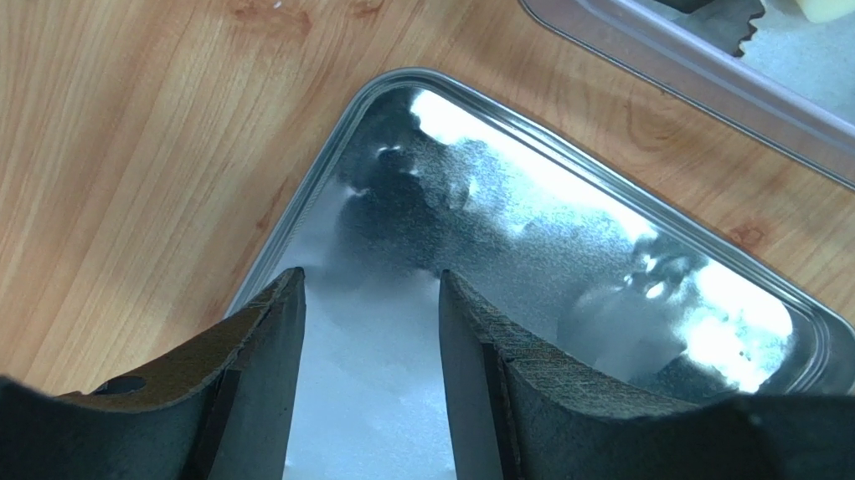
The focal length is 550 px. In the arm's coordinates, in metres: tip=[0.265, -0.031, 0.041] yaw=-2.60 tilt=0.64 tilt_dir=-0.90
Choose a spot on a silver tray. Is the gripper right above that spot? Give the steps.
Silver tray: pixel (587, 240)
Where the gripper would land: (382, 252)
Error right in the image ≈ 0.066 m
Error up in the image ≈ 0.006 m
Image right, in the arm's axes = (cos(yaw), sin(yaw)) = (cos(-2.60), sin(-2.60)) = (-0.857, -0.516)
Image up, in the arm's axes = (-sin(yaw), cos(yaw)) = (0.516, -0.857)
Move = error right * image right + error up * image up = 0.066 * (-0.857, -0.516) + 0.006 * (0.516, -0.857) = (-0.053, -0.039) m
New position = tip + move = (0.265, -0.031) + (-0.053, -0.039) = (0.212, -0.070) m
Distance to move = sqrt((-0.053)^2 + (-0.039)^2) = 0.066 m
Lined up (within 0.02 m)? 0.066 >= 0.02, so no
